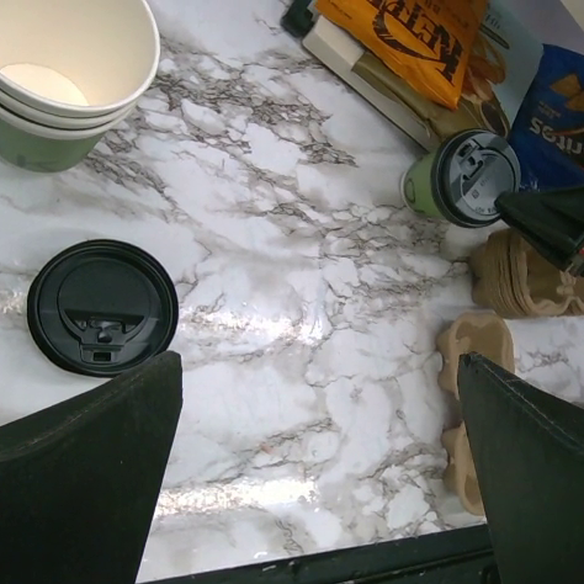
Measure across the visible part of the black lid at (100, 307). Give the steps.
Real span ≈ 9.3 cm
Endpoints: (35, 340), (167, 274)
Span in pixels = √((167 − 35)² + (340 − 274)²) = 148 px
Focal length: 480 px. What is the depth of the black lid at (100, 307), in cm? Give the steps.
Distance from the camera = focal length × real span / span in pixels = 480 × 9.3 / 148 = 30.2 cm
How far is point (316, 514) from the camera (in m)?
0.43
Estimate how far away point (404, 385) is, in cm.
51.1
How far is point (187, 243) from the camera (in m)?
0.39
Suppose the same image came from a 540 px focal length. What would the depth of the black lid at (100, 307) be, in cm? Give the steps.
Distance from the camera = focal length × real span / span in pixels = 540 × 9.3 / 148 = 33.9 cm
